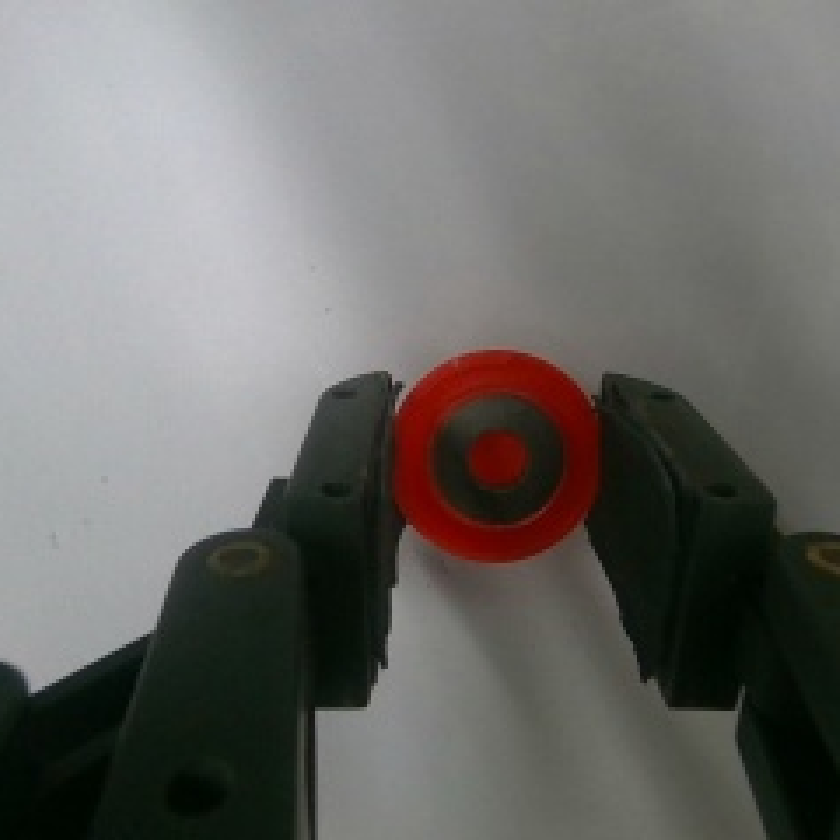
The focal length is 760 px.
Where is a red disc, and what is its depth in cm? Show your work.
Pixel: (484, 376)
Endpoints: (497, 351), (497, 561)
Size in the image = 561 - 351 = 210 px
Physical size ≈ 2.6 cm
Distance = focal length * physical size / size in the image = 760 * 2.6 / 210 = 9.4 cm
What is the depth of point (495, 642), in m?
0.123
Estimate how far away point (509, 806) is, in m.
0.121
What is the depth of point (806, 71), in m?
0.128
